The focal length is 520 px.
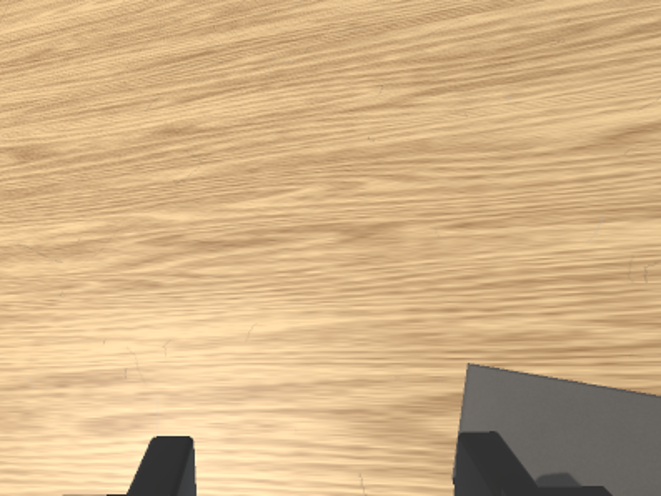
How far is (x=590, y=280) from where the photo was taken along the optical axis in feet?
0.646

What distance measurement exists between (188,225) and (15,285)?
0.097 metres

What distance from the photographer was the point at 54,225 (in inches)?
10.83

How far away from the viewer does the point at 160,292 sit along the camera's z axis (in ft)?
0.776

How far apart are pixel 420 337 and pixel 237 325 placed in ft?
0.249

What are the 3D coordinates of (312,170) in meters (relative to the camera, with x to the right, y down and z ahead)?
(-0.009, -0.037, 0.254)

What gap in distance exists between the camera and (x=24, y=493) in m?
0.201

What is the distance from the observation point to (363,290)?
0.704 ft

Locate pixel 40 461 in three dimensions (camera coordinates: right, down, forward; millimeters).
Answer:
(-119, 88, 206)

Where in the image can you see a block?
[610,446]

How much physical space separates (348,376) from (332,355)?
11mm

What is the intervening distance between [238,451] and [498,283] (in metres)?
0.117

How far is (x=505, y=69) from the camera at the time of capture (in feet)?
0.849

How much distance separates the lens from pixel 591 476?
14.8 centimetres

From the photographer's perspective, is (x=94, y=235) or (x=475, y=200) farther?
(x=94, y=235)

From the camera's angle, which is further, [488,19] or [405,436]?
[488,19]

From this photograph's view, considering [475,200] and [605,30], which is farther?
[605,30]

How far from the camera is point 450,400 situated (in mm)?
185
